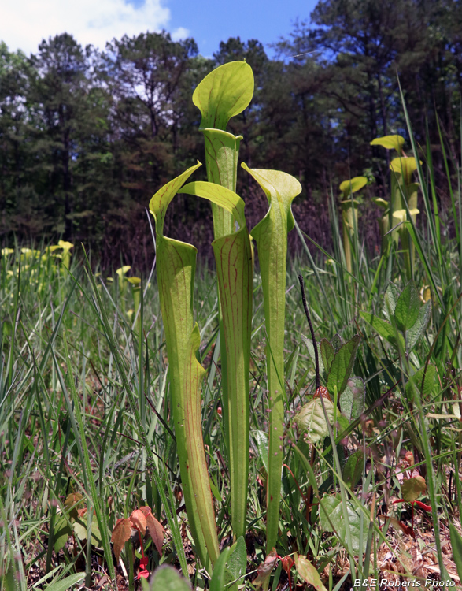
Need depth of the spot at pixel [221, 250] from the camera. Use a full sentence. The spot at pixel [221, 250] is at a depth of 21.1 inches.
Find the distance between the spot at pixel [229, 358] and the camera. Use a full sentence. The spot at pixel [229, 358] lies at roughly 22.2 inches from the camera.
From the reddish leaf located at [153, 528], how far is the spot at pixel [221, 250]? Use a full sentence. The distance separating the reddish leaf located at [153, 528] and the spot at pixel [221, 250] is roughly 14.1 inches.
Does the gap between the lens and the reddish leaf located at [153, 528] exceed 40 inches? No
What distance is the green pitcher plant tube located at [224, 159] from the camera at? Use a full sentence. The green pitcher plant tube located at [224, 159] is at a depth of 22.9 inches.
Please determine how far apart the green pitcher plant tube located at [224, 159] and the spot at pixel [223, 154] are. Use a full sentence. From the green pitcher plant tube located at [224, 159] to the spot at pixel [223, 154] it is 0.2 inches.
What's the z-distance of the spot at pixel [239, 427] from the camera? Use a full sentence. The spot at pixel [239, 427] is at a depth of 22.2 inches.
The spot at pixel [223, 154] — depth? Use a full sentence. Looking through the camera, the spot at pixel [223, 154] is about 22.8 inches away.
